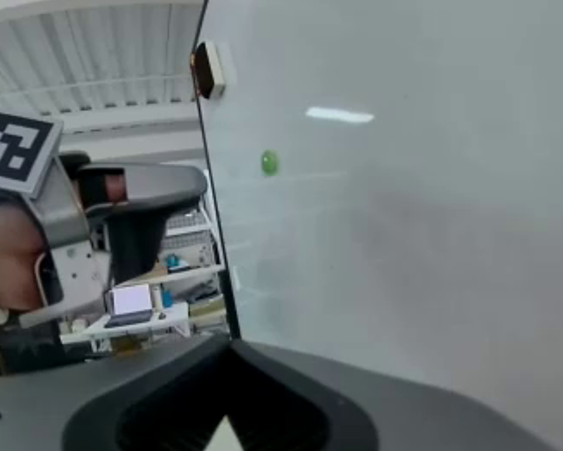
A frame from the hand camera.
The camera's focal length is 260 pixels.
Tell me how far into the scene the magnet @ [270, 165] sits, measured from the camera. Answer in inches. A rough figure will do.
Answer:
13 inches.
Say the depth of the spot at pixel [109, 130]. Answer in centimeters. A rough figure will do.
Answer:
259 centimeters.
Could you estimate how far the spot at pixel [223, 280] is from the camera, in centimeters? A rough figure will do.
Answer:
58 centimeters.
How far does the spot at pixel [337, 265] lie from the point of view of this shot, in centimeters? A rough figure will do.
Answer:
24 centimeters.
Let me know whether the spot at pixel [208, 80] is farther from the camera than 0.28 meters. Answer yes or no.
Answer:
Yes.
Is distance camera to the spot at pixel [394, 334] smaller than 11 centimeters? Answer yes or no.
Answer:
No.
